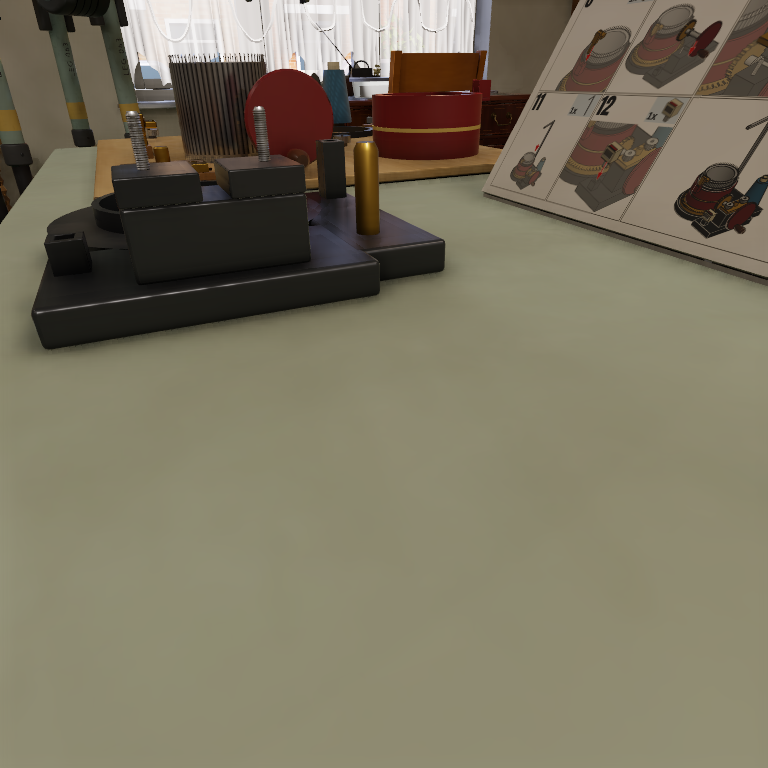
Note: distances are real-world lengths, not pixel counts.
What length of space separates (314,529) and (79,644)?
0.185 feet

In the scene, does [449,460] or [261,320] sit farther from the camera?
[261,320]

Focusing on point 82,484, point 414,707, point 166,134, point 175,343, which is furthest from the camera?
point 166,134

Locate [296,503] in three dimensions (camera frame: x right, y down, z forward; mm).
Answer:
(-24, 33, 153)

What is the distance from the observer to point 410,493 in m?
0.16

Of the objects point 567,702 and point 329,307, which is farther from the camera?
point 329,307

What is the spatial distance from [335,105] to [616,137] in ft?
2.40

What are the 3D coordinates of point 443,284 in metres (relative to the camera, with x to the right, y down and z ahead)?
(0.033, -0.056, 0.309)

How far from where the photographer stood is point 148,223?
24.5 centimetres

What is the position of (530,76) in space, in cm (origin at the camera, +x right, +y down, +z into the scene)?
(85.1, -178.7, 322.1)

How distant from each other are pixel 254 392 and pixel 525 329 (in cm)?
12.6

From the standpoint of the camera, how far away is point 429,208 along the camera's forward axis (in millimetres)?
482

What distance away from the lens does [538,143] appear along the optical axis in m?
0.47

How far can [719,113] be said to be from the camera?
1.125 feet

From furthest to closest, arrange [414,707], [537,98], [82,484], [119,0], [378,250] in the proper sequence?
[119,0], [537,98], [378,250], [82,484], [414,707]

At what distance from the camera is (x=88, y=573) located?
0.435 ft

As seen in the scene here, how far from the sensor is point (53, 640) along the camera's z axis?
4.61 inches

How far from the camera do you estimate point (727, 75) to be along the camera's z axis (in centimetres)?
34.5

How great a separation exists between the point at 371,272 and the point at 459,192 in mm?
301

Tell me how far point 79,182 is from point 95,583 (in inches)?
25.01

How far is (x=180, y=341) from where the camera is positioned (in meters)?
0.25

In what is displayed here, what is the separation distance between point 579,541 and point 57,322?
22.2 centimetres
